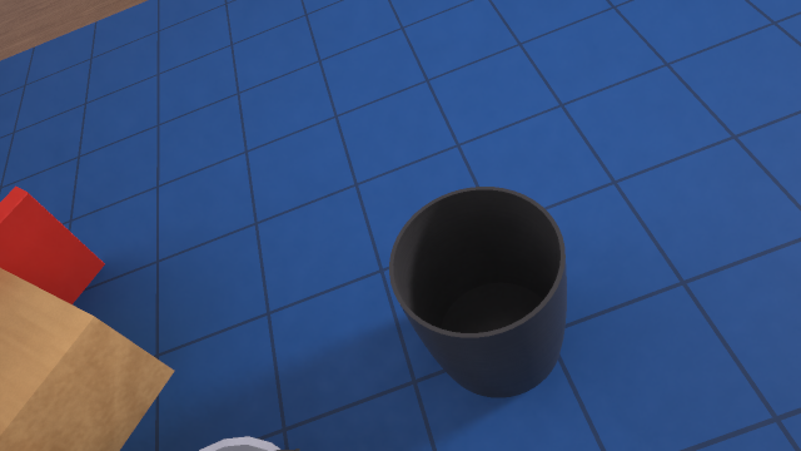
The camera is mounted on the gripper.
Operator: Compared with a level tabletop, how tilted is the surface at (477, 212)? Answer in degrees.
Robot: about 89 deg
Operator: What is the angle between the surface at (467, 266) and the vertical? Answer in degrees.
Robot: about 5 deg
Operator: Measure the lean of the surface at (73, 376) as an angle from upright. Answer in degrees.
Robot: about 0 deg
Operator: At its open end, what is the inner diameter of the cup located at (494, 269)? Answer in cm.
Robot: about 6 centimeters
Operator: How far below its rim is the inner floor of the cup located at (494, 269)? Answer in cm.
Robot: about 6 centimeters
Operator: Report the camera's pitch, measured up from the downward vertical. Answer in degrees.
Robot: about 38 deg
